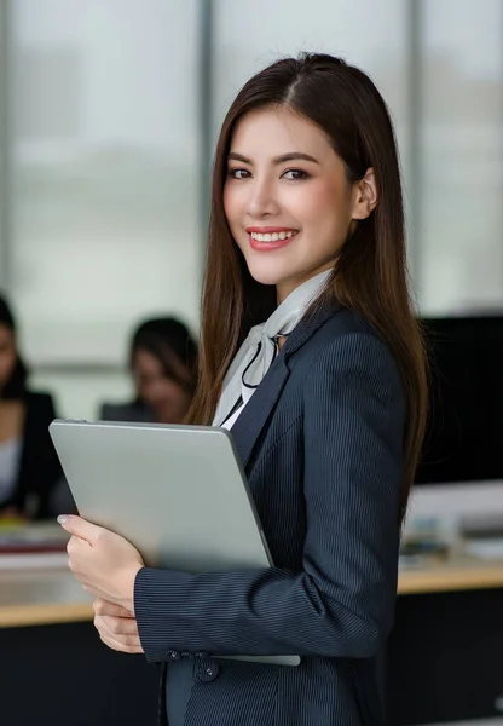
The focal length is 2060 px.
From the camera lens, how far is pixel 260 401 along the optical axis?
2.66 meters

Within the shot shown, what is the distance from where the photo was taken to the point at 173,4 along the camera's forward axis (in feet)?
34.5

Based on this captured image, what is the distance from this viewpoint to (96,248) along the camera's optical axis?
1058 centimetres

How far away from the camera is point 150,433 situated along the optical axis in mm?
2561

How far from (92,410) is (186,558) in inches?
322

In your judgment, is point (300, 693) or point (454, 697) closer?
point (300, 693)

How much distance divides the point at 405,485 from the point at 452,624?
2462 mm

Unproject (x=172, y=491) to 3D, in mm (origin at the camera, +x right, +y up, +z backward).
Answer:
(-101, -164, -2622)

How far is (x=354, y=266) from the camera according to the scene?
2.78 metres

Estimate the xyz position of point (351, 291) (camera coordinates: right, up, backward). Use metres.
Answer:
(0.13, 0.10, -2.72)

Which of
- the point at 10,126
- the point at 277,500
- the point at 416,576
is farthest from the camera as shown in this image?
the point at 10,126

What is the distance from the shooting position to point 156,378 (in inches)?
285

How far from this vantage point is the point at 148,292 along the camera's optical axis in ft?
35.2

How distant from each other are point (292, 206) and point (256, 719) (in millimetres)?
666

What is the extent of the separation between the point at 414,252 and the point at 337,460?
883 centimetres

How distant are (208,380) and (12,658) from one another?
5.11 ft

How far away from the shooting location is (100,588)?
2694mm

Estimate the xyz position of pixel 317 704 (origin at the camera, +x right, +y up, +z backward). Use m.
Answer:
(0.08, -0.43, -2.59)

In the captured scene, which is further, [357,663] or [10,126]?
[10,126]

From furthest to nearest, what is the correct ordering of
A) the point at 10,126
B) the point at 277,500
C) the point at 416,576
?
the point at 10,126, the point at 416,576, the point at 277,500

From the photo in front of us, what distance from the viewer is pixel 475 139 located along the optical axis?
1122 cm

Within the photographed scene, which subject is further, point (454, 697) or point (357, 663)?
point (454, 697)

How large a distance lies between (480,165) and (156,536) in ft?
28.8
